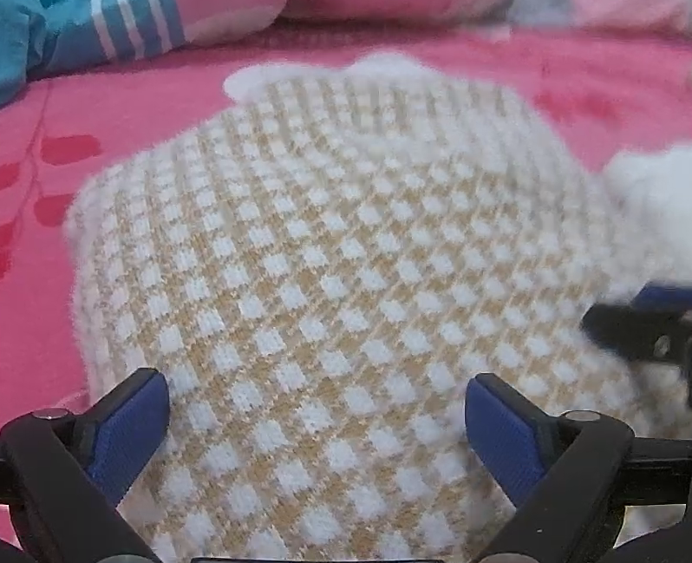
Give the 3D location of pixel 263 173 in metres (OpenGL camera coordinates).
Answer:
(-0.028, 0.037, -0.220)

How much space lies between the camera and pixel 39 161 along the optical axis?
410mm

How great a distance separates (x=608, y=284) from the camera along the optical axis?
8.37 inches

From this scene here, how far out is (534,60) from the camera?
638mm

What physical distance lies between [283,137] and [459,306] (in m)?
0.10

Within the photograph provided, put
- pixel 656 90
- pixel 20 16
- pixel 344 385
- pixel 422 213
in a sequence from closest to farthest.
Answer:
pixel 344 385, pixel 422 213, pixel 20 16, pixel 656 90

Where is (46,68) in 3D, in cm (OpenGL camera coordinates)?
(-26.5, 18.5, -50.7)

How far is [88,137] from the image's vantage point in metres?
0.44

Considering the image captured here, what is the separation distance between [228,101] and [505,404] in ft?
1.42

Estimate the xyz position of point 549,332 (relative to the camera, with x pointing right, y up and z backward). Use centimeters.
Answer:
(6.1, -1.6, -18.9)

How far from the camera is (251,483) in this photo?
146mm

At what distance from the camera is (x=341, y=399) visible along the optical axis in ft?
0.53

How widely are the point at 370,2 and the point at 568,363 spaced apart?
525 mm

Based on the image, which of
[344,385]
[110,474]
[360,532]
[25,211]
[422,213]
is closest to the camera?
[110,474]

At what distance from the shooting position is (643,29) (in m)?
0.75

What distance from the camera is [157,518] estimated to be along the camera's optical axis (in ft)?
0.48

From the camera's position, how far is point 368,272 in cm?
19.0

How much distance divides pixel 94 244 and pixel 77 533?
16.0 centimetres

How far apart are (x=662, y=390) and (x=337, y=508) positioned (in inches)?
4.46

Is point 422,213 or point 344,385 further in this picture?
point 422,213

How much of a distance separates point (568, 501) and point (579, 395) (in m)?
0.11

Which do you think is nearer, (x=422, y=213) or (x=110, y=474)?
(x=110, y=474)

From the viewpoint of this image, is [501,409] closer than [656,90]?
Yes
